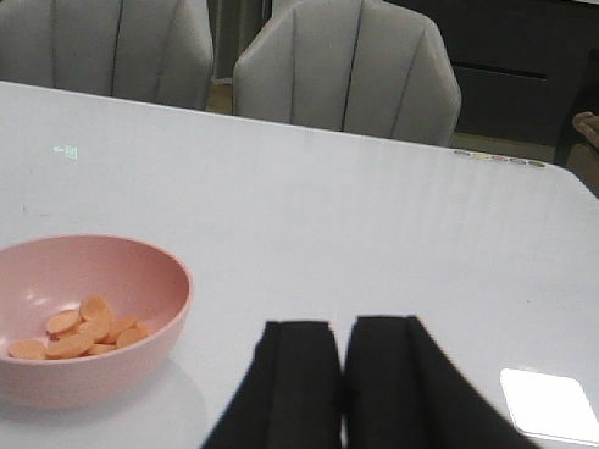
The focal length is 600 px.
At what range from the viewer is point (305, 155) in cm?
78.9

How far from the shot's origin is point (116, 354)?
308 mm

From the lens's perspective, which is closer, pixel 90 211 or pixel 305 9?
pixel 90 211

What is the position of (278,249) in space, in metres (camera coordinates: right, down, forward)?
(-0.019, 0.023, 0.549)

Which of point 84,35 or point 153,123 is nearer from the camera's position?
point 153,123

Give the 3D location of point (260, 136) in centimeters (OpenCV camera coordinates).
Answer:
(-5.5, -12.4, 83.8)

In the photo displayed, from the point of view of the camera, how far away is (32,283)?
15.67 inches

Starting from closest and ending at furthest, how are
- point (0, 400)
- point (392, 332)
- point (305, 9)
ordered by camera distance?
point (392, 332), point (0, 400), point (305, 9)

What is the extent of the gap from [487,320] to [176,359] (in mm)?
248

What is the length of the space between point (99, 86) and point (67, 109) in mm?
574

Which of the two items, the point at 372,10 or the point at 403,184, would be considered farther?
the point at 372,10

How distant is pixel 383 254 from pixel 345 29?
0.859m

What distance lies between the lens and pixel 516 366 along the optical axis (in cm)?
43.5

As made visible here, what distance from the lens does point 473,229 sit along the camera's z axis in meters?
0.638

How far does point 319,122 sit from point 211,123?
499 millimetres

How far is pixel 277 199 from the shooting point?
649mm

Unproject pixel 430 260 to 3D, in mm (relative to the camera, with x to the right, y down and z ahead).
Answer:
(123, 34, 564)

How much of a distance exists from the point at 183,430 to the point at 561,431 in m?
0.233

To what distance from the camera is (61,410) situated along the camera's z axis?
1.149 feet

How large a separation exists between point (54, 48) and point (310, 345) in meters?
1.395

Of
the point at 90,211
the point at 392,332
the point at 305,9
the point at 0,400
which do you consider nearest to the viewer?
the point at 392,332

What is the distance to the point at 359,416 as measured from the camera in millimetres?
83

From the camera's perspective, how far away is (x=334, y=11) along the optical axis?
50.87 inches
